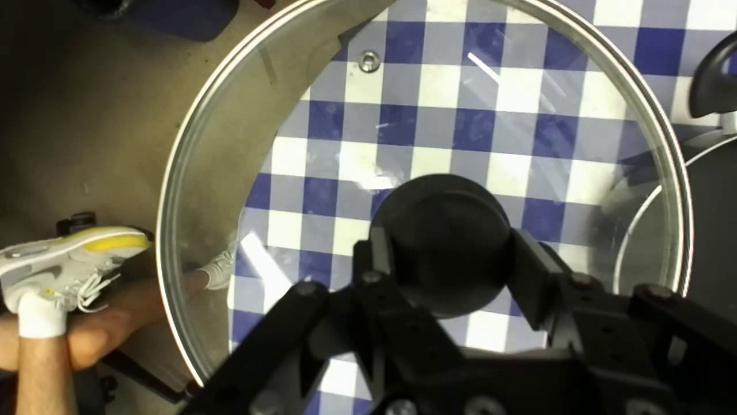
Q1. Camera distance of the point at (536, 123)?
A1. About 17.0 in

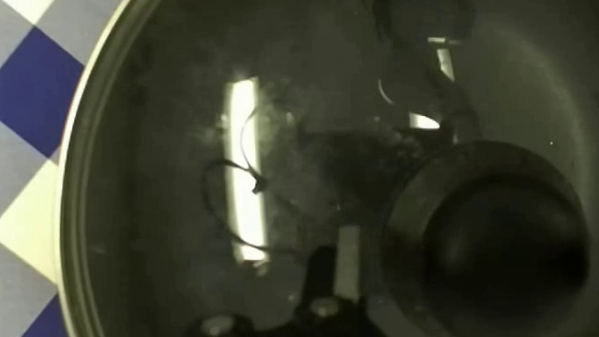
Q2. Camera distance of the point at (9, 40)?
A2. About 12.2 in

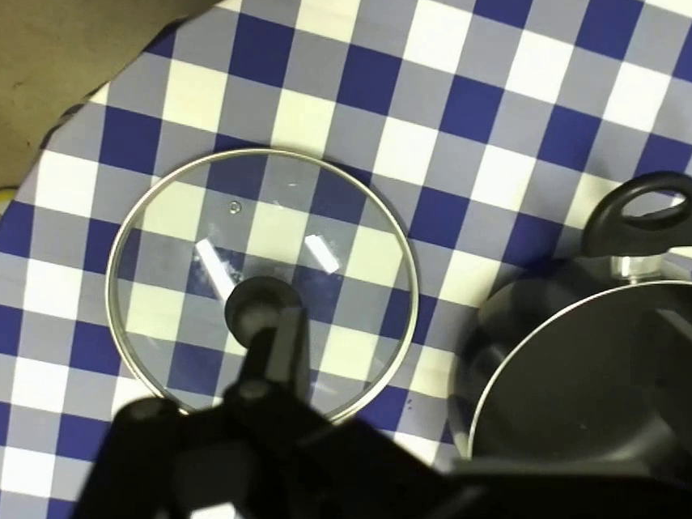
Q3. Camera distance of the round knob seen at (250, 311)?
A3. About 16.7 in

